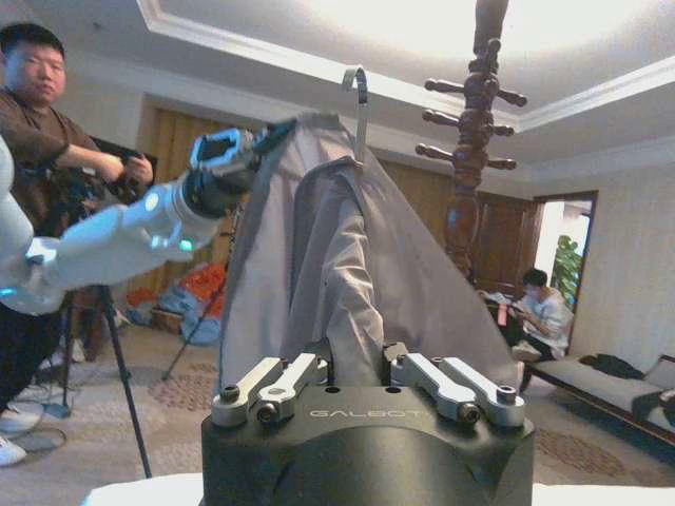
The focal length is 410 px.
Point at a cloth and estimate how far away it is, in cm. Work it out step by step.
Location: (552, 311)
Opposite edges: (534, 298), (566, 351)
Size in the image = sqrt((566 - 534)**2 + (351 - 298)**2) = 62 px
Actual size ~ 56.9 cm
Depth = focal length * actual size / size in the image = 410 * 56.9 / 62 = 376.3 cm
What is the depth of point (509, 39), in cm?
271.5
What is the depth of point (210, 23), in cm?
315.4
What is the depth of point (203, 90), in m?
4.101
